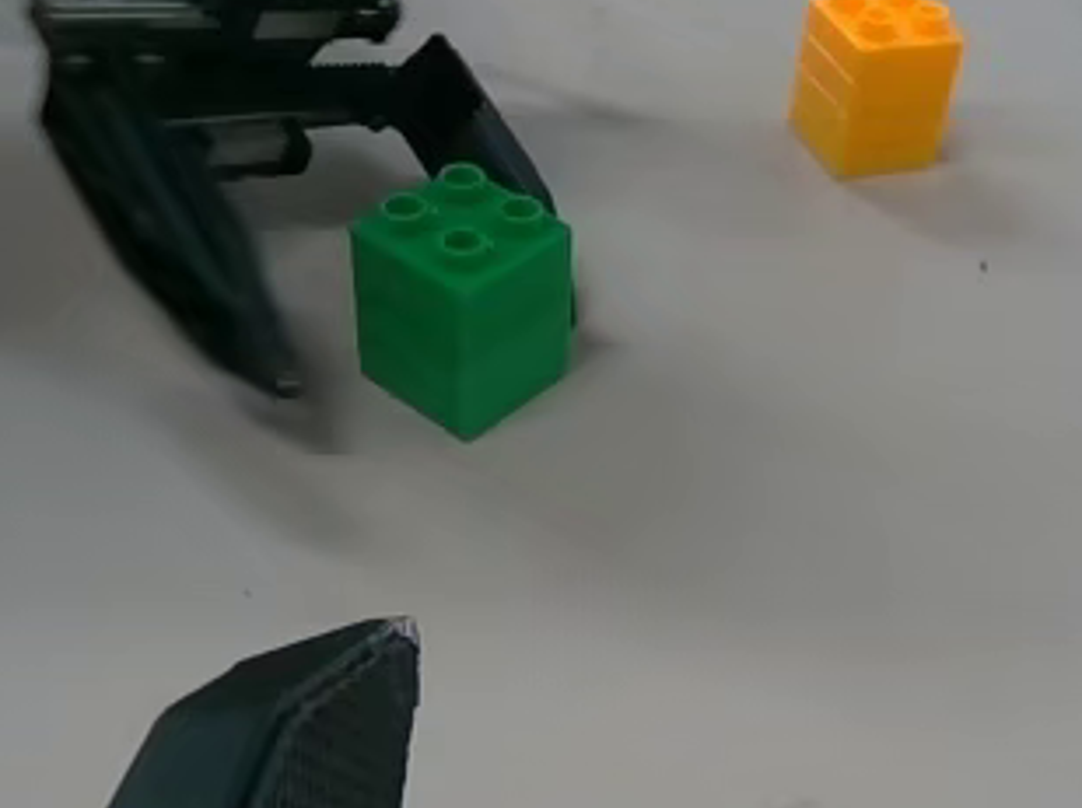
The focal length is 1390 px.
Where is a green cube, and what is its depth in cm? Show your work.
Pixel: (463, 302)
Endpoints: (456, 165), (470, 434)
Span in pixels = sqrt((470 - 456)^2 + (434 - 165)^2) = 269 px
Actual span: about 5.5 cm
Distance from the camera = focal length * actual span / span in pixels = 1390 * 5.5 / 269 = 28.4 cm
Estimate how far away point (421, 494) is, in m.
0.265
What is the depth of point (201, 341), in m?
0.260
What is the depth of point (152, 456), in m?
0.262
